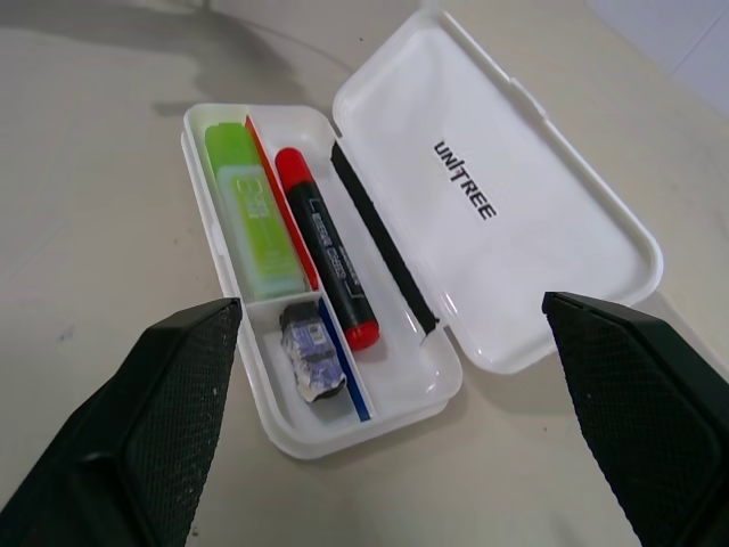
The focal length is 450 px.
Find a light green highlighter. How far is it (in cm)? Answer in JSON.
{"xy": [253, 207], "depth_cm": 22.7}
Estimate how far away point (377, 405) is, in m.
0.198
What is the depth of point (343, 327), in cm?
20.4
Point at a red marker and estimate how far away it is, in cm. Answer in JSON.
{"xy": [327, 246], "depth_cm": 22.5}
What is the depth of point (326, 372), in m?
0.187
